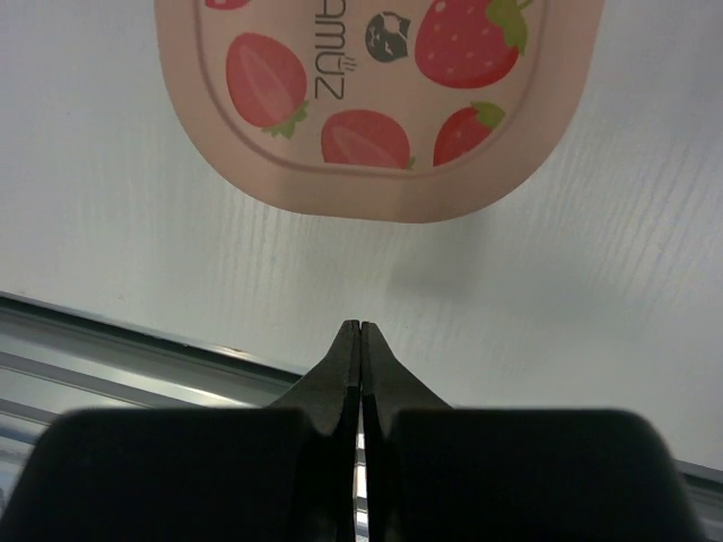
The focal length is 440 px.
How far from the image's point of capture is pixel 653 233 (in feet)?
0.502

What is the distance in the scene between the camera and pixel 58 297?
193mm

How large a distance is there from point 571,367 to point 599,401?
0.067ft

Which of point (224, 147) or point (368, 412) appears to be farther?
point (224, 147)

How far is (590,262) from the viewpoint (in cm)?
15.9

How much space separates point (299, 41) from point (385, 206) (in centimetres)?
4.3

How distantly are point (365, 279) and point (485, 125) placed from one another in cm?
8.4

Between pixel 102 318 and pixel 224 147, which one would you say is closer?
pixel 224 147

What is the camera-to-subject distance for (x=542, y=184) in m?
0.152

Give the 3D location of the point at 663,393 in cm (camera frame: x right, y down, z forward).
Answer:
(11.9, 4.7, 17.4)

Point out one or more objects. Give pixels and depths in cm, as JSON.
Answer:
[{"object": "lunch box", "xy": [379, 181], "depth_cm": 10.9}]

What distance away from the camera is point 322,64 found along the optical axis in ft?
0.332

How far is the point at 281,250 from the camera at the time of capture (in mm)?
172

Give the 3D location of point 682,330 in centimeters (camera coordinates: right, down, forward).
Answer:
(11.9, 2.0, 16.4)

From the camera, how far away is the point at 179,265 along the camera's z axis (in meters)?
0.180

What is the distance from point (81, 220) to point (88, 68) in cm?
5.9

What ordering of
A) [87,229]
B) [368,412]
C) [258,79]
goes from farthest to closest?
[87,229]
[258,79]
[368,412]

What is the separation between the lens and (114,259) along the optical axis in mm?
183
